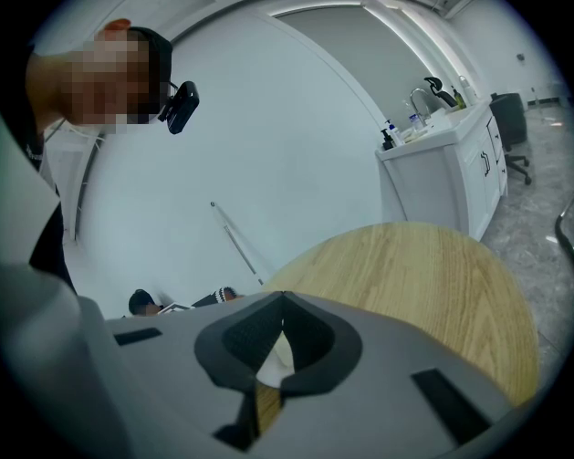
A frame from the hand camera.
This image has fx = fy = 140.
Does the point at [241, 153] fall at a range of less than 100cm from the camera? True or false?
true

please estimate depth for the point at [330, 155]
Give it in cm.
The range from the camera to the point at [330, 155] is 70.5cm.

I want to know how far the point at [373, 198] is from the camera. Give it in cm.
The estimated depth of the point at [373, 198] from the camera is 76.3cm.

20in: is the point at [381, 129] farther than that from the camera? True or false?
true

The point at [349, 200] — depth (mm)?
The camera sees the point at [349, 200] at a depth of 770mm.

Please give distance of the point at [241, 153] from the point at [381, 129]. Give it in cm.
The point at [241, 153] and the point at [381, 129] are 88.1cm apart.

